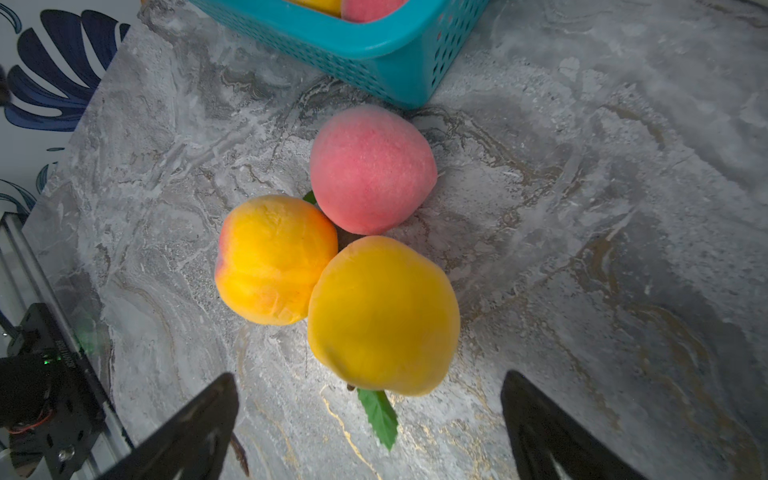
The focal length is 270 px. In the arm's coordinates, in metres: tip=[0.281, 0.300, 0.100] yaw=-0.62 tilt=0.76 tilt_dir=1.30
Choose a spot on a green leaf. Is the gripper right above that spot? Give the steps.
Green leaf: at (382, 417)
Where the gripper would land: (392, 371)
Gap right in the image ≈ -0.010 m
Gap up in the image ≈ -0.023 m
Image right, in the arm's axes = (cos(yaw), sin(yaw)) = (cos(-0.62), sin(-0.62)) = (0.814, -0.581)
Image up, in the arm's axes = (-sin(yaw), cos(yaw)) = (0.581, 0.814)
Move = gap right · image right + gap up · image up = -0.010 · (0.814, -0.581) + (-0.023) · (0.581, 0.814) = (-0.022, -0.013) m
New position = tip + move = (0.281, 0.300) + (-0.022, -0.013) = (0.259, 0.287) m
Length of the move = √((-0.022)² + (-0.013)²) = 0.026 m
Lined up (within 0.02 m)? 0.026 ≥ 0.02, so no
